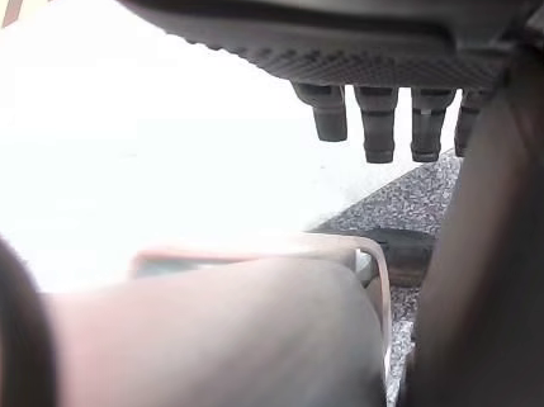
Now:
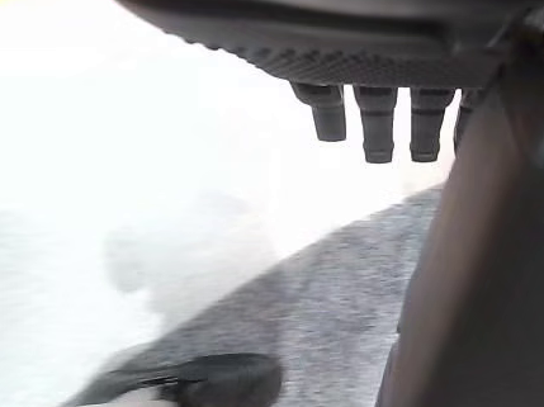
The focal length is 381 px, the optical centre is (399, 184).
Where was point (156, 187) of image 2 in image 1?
hidden
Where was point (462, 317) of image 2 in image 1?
on the gripper
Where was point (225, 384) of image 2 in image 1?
[399, 251]
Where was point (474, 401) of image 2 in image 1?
on the gripper
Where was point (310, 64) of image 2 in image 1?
on the gripper
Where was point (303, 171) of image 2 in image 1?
hidden
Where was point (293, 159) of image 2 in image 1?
hidden
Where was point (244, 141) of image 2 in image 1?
hidden
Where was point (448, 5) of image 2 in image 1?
on the gripper
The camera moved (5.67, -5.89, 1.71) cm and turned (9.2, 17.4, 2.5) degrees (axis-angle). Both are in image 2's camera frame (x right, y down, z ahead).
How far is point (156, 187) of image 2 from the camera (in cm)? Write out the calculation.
Same point in image 1: hidden, so can't triangulate
Depth by eye ≈ 46.5 cm
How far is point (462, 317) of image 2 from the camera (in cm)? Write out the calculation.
Same point in image 1: it moves with the camera, so can't triangulate
Depth by eye ≈ 6.7 cm
